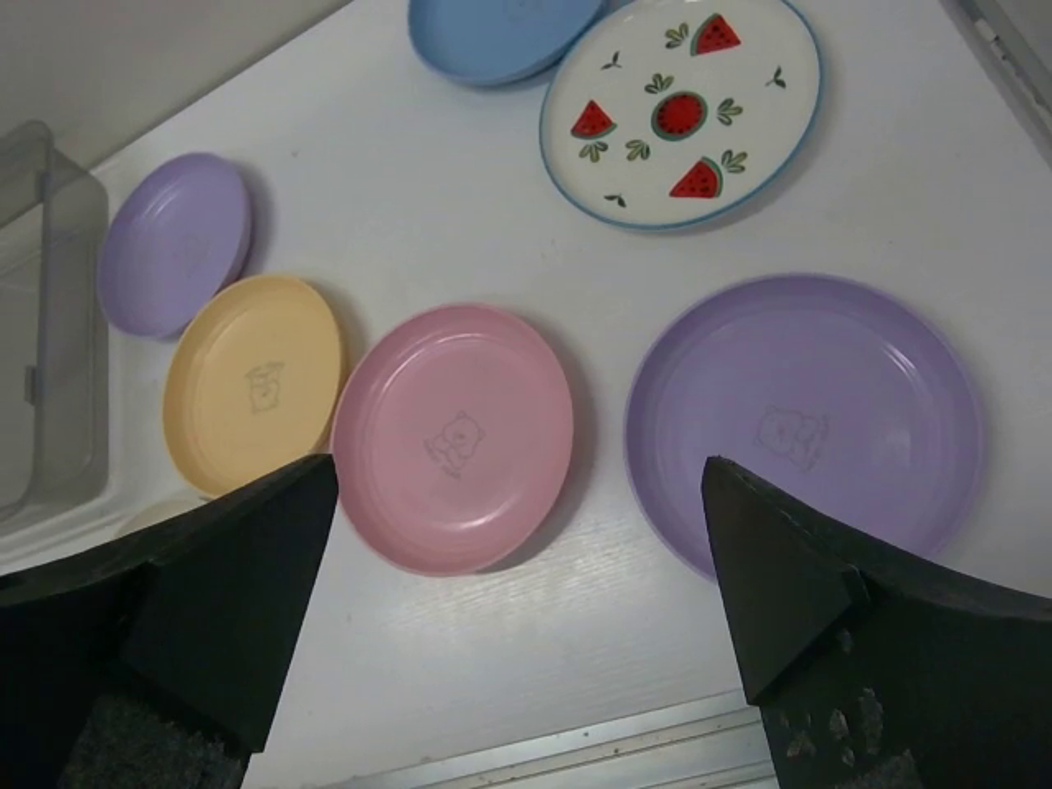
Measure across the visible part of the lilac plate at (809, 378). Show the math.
Actual span ≈ 20.1 cm
Opposite edges: (624, 437), (978, 405)
Apparent span = sqrt((978 - 624)^2 + (437 - 405)^2) = 355 px
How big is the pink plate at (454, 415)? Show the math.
Actual span ≈ 19.8 cm
Opposite edges: (452, 306), (452, 574)
Apparent span = 574 - 306 = 268 px
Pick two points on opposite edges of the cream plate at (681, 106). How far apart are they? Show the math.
Actual span ≈ 20.5 cm
Opposite edges: (543, 114), (814, 114)
Apparent span = 814 - 543 = 271 px
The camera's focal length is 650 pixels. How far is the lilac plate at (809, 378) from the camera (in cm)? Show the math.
Distance = focal length * actual span / apparent span = 650 * 20.1 / 355 = 36.8 cm
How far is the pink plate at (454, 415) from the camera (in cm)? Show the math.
Distance = focal length * actual span / apparent span = 650 * 19.8 / 268 = 48.0 cm
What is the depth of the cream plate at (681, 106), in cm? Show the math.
Distance = focal length * actual span / apparent span = 650 * 20.5 / 271 = 49.2 cm
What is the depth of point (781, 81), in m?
0.455
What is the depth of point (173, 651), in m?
0.085
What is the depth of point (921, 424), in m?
0.372
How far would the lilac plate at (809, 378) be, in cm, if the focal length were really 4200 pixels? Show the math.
Distance = focal length * actual span / apparent span = 4200 * 20.1 / 355 = 237.8 cm
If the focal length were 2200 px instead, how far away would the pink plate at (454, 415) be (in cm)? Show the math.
Distance = focal length * actual span / apparent span = 2200 * 19.8 / 268 = 162.5 cm
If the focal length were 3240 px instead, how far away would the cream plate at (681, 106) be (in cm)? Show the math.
Distance = focal length * actual span / apparent span = 3240 * 20.5 / 271 = 245.1 cm
